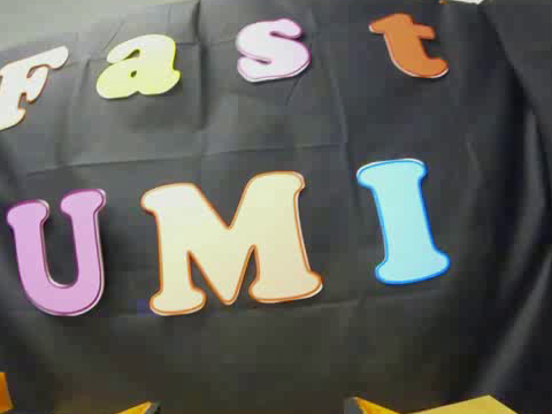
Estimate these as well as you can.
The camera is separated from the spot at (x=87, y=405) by 66.2 centimeters.
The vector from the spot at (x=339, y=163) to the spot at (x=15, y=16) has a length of 230.4 centimeters.
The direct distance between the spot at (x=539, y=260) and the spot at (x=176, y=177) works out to 91.9 centimeters.
